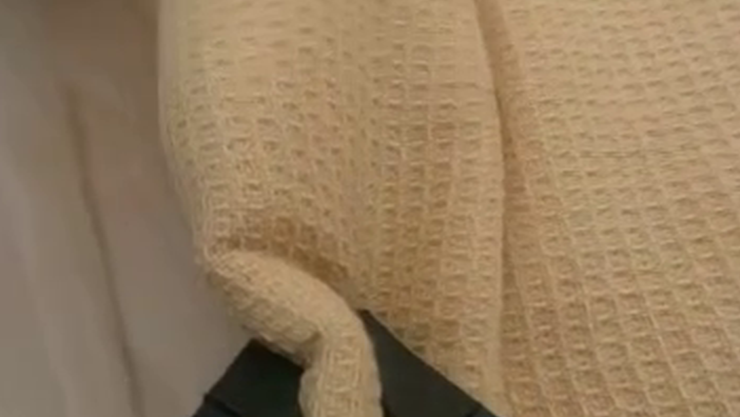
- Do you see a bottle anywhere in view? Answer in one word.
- No
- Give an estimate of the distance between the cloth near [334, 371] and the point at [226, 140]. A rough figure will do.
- approximately 4 centimeters
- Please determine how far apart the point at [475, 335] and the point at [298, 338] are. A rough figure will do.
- approximately 5 centimeters
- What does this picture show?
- It shows a close-up of a yellowish-tan cloth with a waffle weave, folded and bunched near a dark gripper, with a pale, creased surface on the left.
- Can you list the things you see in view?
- I see a tan waffle-textured cloth, a pale surface that looks like fabric, and dark gripper parts at the bottom edge.
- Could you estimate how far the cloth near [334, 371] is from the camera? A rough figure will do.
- approximately 8 centimeters
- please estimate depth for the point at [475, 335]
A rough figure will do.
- approximately 12 centimeters
